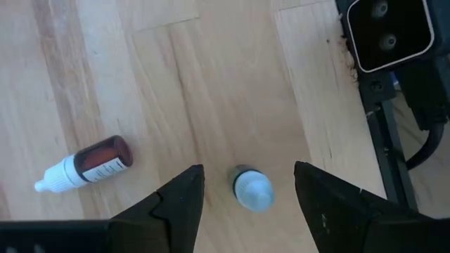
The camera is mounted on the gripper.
How far am I from the white cap at 254,190, measured at the fingertips (mm)?
14 mm
